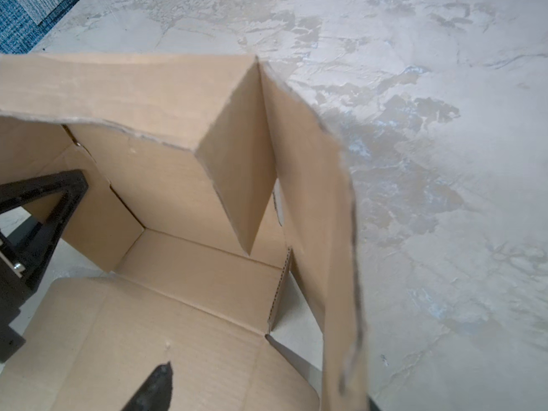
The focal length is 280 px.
### Along the line the hand is pointing, how far ahead of the fingertips does the plain brown cardboard paper box at pixel <180, 133> lie (cm)?
2.4

### Is the gripper to the left of the plain brown cardboard paper box at pixel <180, 133> in the image? Return a boolean.
False

### Vertically, in the gripper's view, how far is the plain brown cardboard paper box at pixel <180, 133> from the jaws' center line (cm)?
7.2 up

